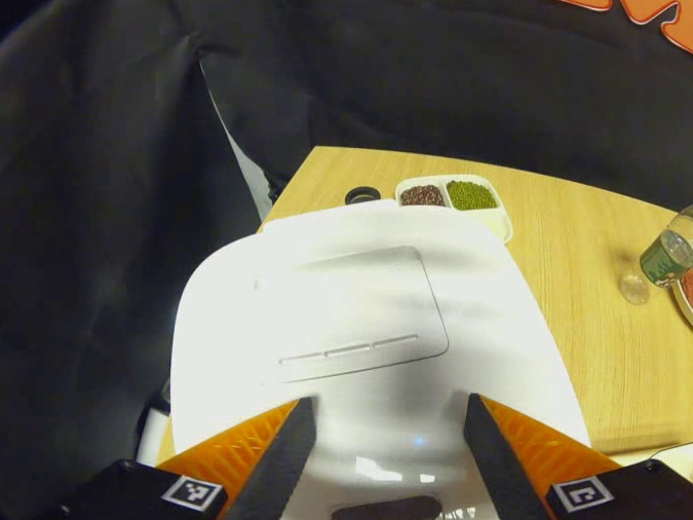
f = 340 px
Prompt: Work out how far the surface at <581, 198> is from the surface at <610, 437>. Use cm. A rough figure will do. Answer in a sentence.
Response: A straight line from the surface at <581, 198> to the surface at <610, 437> would be 43 centimeters long.

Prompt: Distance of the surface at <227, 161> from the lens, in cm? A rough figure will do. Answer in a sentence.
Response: In camera coordinates, the surface at <227, 161> has a depth of 93 centimeters.

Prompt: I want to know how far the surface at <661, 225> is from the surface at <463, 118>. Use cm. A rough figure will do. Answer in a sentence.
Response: The real-world distance between the surface at <661, 225> and the surface at <463, 118> is approximately 45 centimeters.

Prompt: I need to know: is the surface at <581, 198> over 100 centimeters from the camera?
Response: no

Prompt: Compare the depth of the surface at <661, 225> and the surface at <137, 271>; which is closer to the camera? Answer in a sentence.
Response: Looking at the surface at <661, 225> and the surface at <137, 271>, what sits nearer the lens is the surface at <661, 225>.

